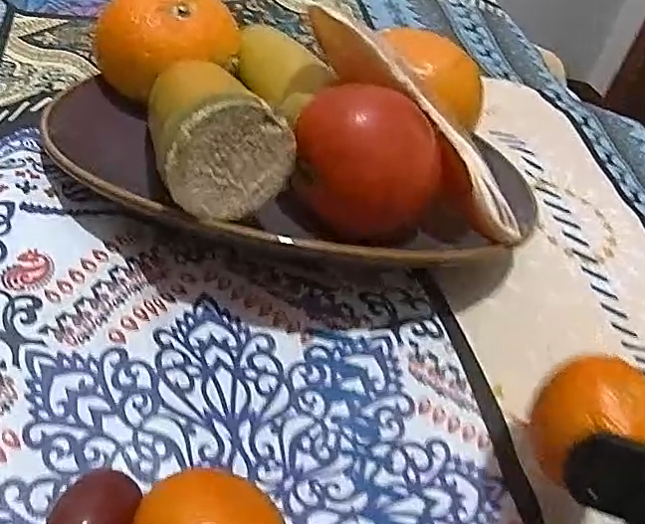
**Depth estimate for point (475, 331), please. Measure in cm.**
20.1 centimetres

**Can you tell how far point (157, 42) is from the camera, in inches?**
9.1 inches

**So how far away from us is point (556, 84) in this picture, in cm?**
46.5 centimetres

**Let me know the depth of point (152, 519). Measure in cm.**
11.0 centimetres

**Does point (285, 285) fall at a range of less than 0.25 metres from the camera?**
yes

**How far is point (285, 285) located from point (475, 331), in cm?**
6.5 centimetres

